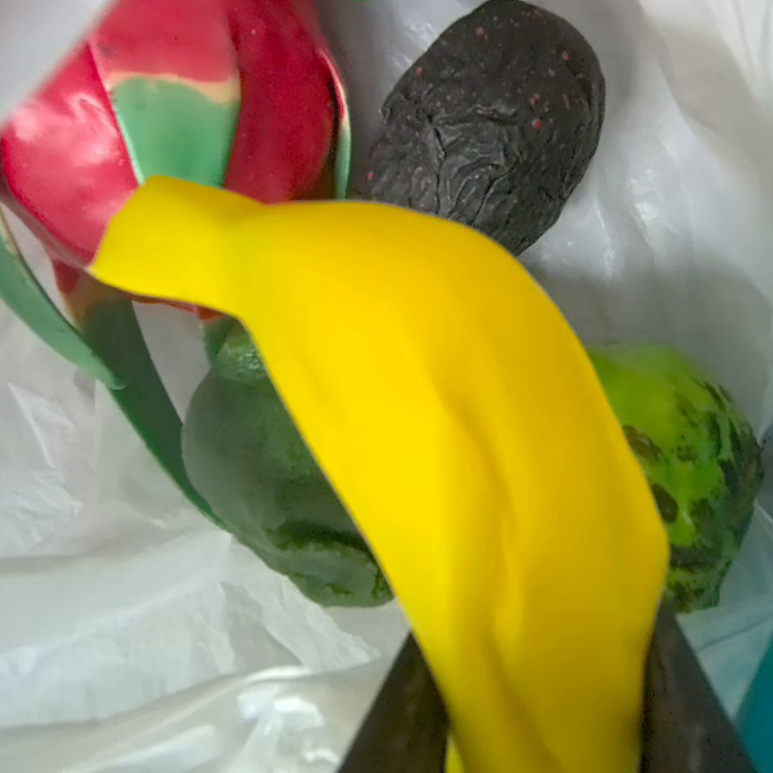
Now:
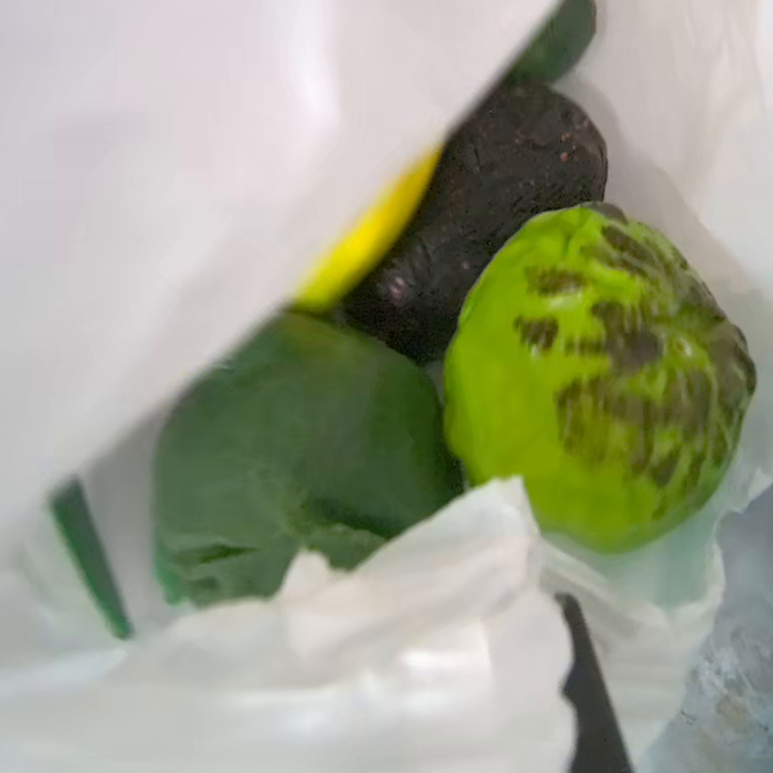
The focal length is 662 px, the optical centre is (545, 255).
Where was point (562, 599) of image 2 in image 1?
moved
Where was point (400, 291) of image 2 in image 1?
moved
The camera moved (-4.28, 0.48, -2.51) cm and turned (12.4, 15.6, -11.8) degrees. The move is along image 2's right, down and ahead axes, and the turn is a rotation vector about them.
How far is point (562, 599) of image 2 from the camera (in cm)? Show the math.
Match in image 1: it moved, so can't triangulate
Depth by eye ~ 9.2 cm
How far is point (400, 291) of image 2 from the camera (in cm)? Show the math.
Match in image 1: it moved, so can't triangulate
Depth by eye ~ 17.2 cm
